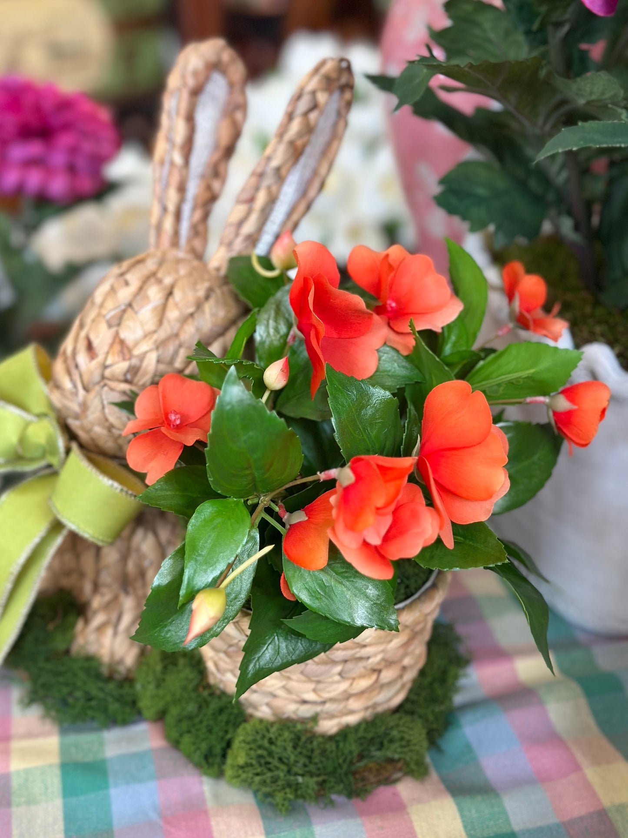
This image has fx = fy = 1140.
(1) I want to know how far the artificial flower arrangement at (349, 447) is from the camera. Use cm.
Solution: Maybe 55.3 cm.
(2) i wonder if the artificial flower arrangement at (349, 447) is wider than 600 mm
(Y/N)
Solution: N
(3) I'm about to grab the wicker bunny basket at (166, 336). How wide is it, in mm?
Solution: I'd put it at 266 mm.
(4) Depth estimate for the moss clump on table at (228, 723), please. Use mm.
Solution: Roughly 681 mm from the viewpoint.
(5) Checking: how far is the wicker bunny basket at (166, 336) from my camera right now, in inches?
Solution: Maybe 26.0 in.
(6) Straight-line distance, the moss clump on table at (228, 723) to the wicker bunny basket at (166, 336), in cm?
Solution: My estimate is 23.2 cm.
